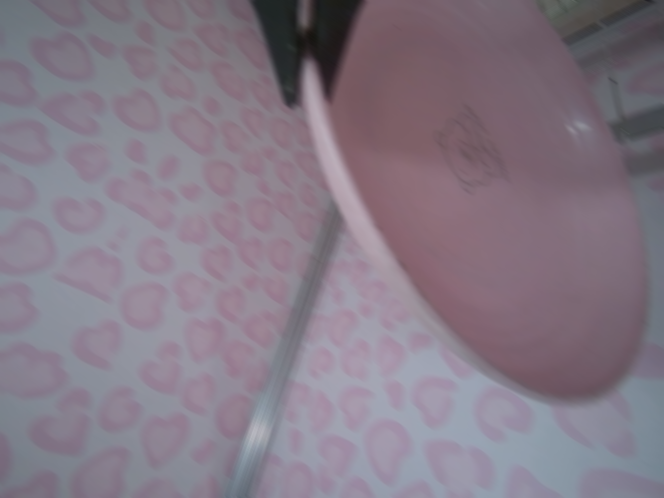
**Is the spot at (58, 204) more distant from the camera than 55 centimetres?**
nope

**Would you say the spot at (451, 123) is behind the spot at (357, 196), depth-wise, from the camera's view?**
yep

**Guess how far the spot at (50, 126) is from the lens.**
around 37.3 centimetres

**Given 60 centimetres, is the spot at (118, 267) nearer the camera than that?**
yep

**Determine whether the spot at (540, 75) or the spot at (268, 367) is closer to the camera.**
the spot at (540, 75)

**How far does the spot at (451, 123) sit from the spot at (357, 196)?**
around 10.0 centimetres

